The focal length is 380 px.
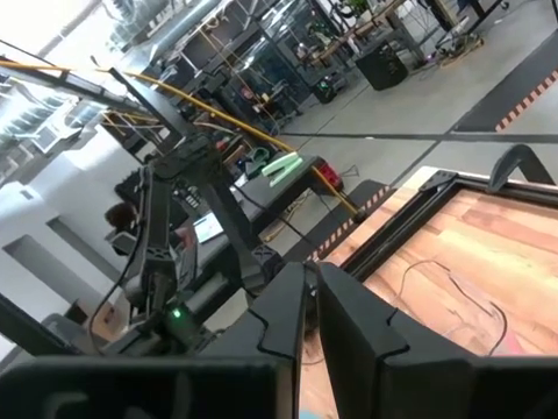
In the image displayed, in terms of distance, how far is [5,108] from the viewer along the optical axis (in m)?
4.233

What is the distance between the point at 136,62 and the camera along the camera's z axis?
4.905m

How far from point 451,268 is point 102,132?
5.189 meters

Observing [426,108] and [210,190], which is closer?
[210,190]

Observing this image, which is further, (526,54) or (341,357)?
(526,54)

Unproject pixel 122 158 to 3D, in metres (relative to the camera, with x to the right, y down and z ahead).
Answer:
(-2.088, -0.675, 5.023)

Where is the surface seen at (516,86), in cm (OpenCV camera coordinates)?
(195.0, -100.4, 306.7)

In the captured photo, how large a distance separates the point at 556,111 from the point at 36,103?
5.013m

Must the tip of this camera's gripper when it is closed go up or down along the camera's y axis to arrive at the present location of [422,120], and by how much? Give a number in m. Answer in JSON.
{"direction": "up", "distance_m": 0.954}

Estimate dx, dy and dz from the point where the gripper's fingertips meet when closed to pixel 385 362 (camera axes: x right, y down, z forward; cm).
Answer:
(0.7, 0.5, -4.9)

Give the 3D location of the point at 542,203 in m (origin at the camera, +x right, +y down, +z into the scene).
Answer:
(0.386, -0.009, 0.547)

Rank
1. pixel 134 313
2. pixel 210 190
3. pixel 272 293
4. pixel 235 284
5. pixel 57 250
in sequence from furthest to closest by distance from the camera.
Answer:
1. pixel 57 250
2. pixel 235 284
3. pixel 210 190
4. pixel 134 313
5. pixel 272 293

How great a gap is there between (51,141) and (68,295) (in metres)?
1.940

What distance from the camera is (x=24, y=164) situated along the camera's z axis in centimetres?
462.7

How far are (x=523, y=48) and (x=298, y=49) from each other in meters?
2.953

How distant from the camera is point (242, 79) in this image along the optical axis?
5.434 metres

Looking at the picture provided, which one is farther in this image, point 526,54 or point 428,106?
point 428,106

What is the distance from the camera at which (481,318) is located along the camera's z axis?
0.473m

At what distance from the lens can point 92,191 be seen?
495.5 cm

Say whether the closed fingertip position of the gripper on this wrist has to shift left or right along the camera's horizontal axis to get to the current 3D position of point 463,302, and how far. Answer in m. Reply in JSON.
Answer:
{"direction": "right", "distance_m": 0.243}

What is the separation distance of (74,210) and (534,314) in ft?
17.718

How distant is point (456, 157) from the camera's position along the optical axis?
9.481 feet

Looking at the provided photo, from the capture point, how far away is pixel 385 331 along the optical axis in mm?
66

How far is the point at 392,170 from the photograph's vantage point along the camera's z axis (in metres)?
3.530

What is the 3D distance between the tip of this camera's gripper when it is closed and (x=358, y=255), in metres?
0.691

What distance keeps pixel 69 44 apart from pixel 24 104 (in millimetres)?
848

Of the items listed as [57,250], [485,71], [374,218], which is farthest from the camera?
[57,250]
